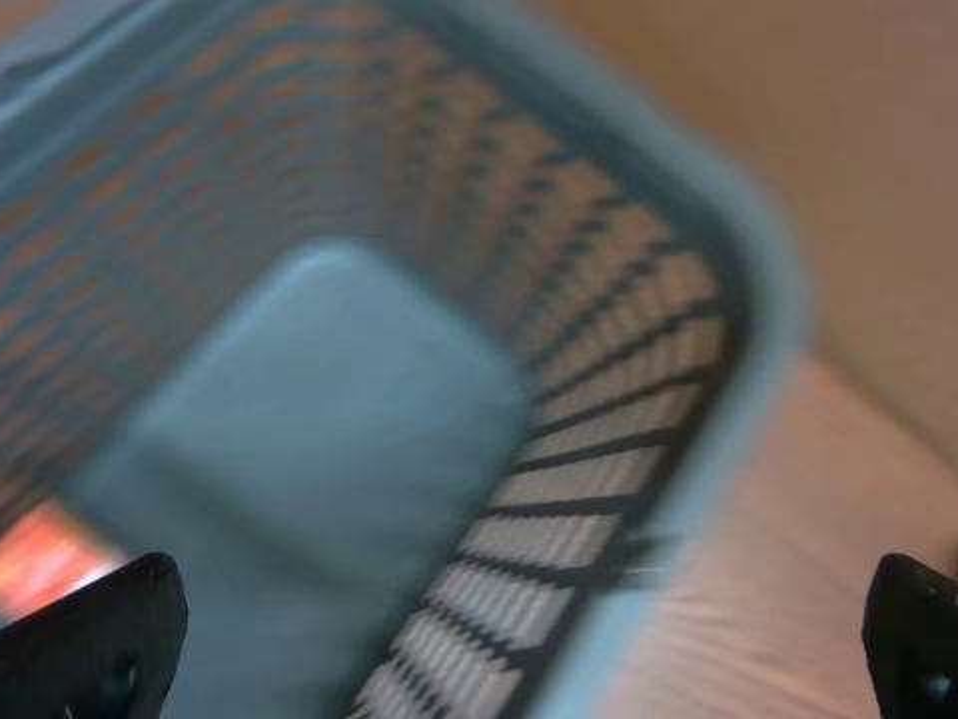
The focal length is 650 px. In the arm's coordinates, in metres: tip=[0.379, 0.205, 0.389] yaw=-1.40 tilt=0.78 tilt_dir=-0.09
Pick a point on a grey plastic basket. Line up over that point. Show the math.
Grey plastic basket: at (180, 138)
Spot straight below the gripper: (371, 562)
Gap right in the image ≈ -0.111 m
Gap up in the image ≈ 0.190 m
Image right, in the arm's axes = (cos(yaw), sin(yaw)) = (cos(-1.40), sin(-1.40)) = (0.170, -0.985)
Image up, in the arm's axes = (-sin(yaw), cos(yaw)) = (0.985, 0.170)
Move = gap right * image right + gap up * image up = -0.111 * (0.170, -0.985) + 0.190 * (0.985, 0.170) = (0.168, 0.142) m
Target = tip + move = (0.379, 0.205) + (0.168, 0.142) = (0.547, 0.347) m
Distance to move = sqrt(0.168^2 + 0.142^2) = 0.220 m
Already lined up (within 0.02 m)? 0.220 >= 0.02, so no
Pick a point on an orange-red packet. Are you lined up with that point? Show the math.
Orange-red packet: at (46, 558)
Spot straight below the gripper: (371, 562)
Gap right in the image ≈ -0.186 m
Gap up in the image ≈ 0.000 m
Image right, in the arm's axes = (cos(yaw), sin(yaw)) = (cos(-1.40), sin(-1.40)) = (0.170, -0.985)
Image up, in the arm's axes = (-sin(yaw), cos(yaw)) = (0.985, 0.170)
Move = gap right * image right + gap up * image up = -0.186 * (0.170, -0.985) + 0.000 * (0.985, 0.170) = (-0.032, 0.183) m
Target = tip + move = (0.379, 0.205) + (-0.032, 0.183) = (0.347, 0.388) m
Distance to move = sqrt((-0.032)^2 + 0.183^2) = 0.186 m
Lined up (within 0.02 m)? 0.186 >= 0.02, so no
